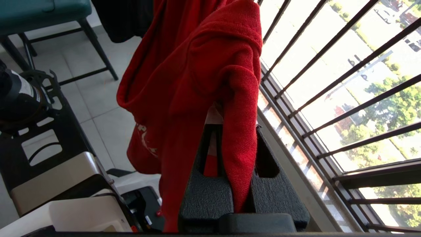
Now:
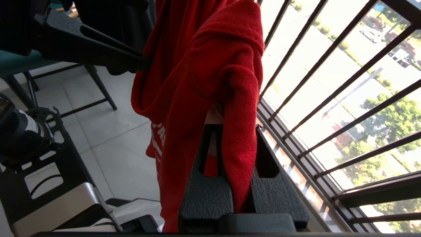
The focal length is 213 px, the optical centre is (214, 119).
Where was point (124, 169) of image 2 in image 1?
[124, 140]
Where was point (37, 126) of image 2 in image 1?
[32, 90]
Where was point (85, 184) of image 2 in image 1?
[85, 153]
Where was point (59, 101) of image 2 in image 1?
[58, 68]
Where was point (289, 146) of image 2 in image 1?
[294, 126]
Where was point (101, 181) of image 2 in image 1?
[101, 151]
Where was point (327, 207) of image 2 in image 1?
[326, 187]
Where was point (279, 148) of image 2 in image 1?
[283, 127]
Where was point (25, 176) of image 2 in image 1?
[23, 142]
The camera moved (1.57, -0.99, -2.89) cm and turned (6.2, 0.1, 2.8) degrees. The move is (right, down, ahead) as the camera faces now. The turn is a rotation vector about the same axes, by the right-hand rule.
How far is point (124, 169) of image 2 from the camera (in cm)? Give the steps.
Same point in image 1: (124, 140)
Lens distortion: small
With the camera's turn undone = (124, 140) rotated by (-6.2, -0.1, -2.8) degrees = (124, 168)
Parallax in y = 168 - 169 = -1 px, too small to triangulate
Depth by eye ~ 127.4 cm
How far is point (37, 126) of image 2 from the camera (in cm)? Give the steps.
Same point in image 1: (32, 90)
Lens distortion: small
With the camera's turn undone = (32, 90) rotated by (-6.2, -0.1, -2.8) degrees = (32, 122)
Parallax in x = 32 - 37 = -5 px, too small to triangulate
Depth by eye ~ 45.2 cm
